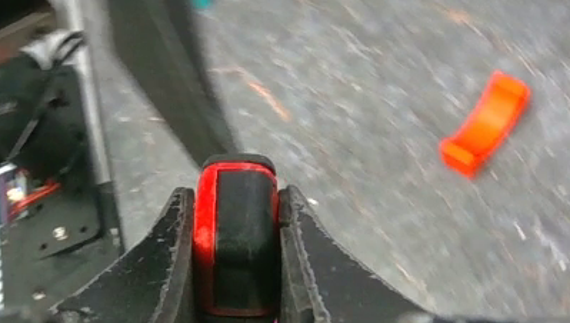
What distance separates point (x=16, y=47) from the camera, in cm? -> 18.6
Is point (x=99, y=39) less than 200 cm out from the lens? -> yes
Which sits closer to the camera, point (x=239, y=282) or point (x=370, y=130), in this frame? -> point (x=239, y=282)
